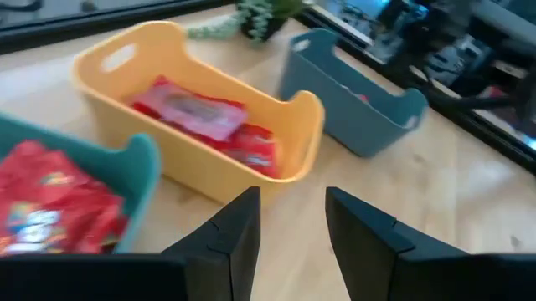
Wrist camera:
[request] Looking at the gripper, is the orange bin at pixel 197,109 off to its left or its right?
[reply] Left
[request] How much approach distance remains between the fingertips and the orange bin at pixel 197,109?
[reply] 187 mm
